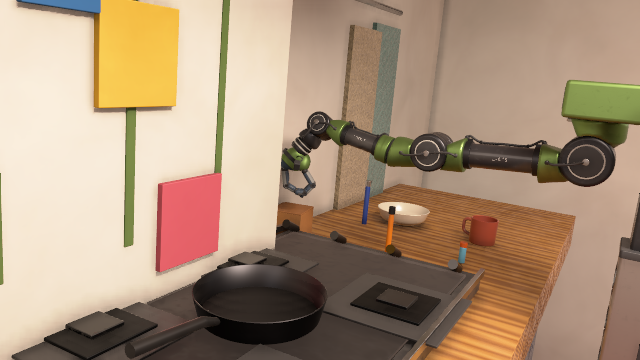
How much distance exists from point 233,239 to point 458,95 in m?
1.968

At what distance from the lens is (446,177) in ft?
9.977

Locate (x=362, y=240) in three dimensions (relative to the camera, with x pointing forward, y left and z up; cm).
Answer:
(180.3, -13.8, -19.7)

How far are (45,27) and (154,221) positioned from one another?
0.414 meters

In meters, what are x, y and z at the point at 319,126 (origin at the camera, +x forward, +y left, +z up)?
(1.604, 0.001, 0.155)

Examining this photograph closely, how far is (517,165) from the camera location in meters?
1.365

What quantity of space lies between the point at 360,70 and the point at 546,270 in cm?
98.4

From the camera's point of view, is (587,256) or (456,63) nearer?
(587,256)

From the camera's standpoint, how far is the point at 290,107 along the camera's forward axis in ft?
5.812

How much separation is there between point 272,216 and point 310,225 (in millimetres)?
355

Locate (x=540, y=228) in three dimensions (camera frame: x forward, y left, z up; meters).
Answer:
(2.156, -0.856, -0.188)

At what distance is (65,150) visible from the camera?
884 mm

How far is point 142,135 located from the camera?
40.18 inches

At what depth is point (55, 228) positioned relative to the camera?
2.928 ft

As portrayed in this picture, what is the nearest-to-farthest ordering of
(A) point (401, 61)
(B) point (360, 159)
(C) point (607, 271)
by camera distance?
(B) point (360, 159), (A) point (401, 61), (C) point (607, 271)

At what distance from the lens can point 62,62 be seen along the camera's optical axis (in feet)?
2.799

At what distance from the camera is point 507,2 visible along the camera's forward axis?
109.11 inches

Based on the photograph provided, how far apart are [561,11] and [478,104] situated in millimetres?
581

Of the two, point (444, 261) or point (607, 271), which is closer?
point (444, 261)

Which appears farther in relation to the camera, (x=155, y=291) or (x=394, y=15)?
(x=394, y=15)

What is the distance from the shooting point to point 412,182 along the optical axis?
2973 mm

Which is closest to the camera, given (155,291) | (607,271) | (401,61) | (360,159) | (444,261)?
(155,291)

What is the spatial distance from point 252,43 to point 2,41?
0.583m
